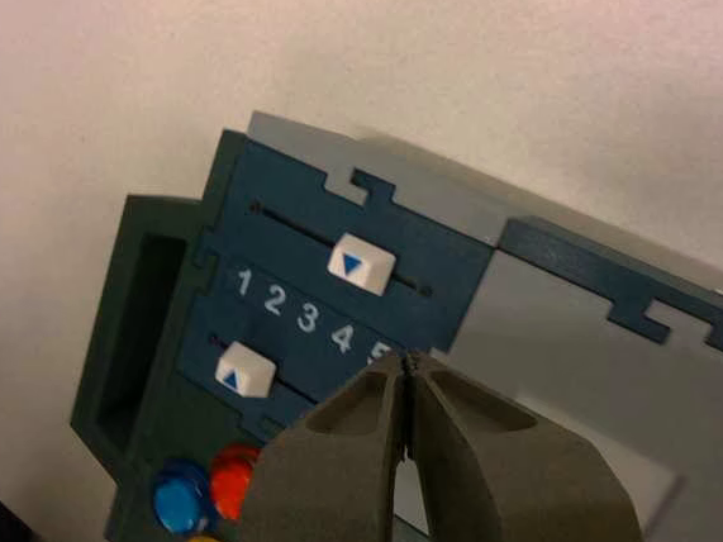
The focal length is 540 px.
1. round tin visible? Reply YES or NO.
NO
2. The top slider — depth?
16.7 cm
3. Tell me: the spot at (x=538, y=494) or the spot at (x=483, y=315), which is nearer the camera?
The spot at (x=538, y=494)
